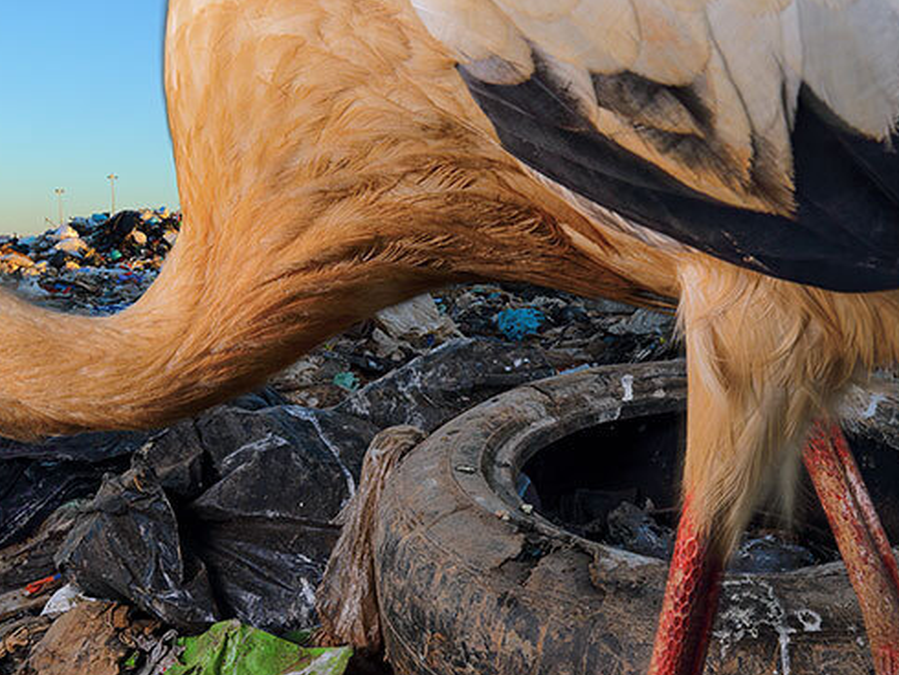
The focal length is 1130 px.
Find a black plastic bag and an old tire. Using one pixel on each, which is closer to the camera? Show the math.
Black plastic bag: pixel (263, 494), depth ~ 126.7 cm
Old tire: pixel (782, 639), depth ~ 80.3 cm
Comparison: 80.3 < 126.7
Closer to the camera: old tire
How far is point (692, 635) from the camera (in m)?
0.776
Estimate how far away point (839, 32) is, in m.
0.609
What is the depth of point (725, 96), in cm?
62.8
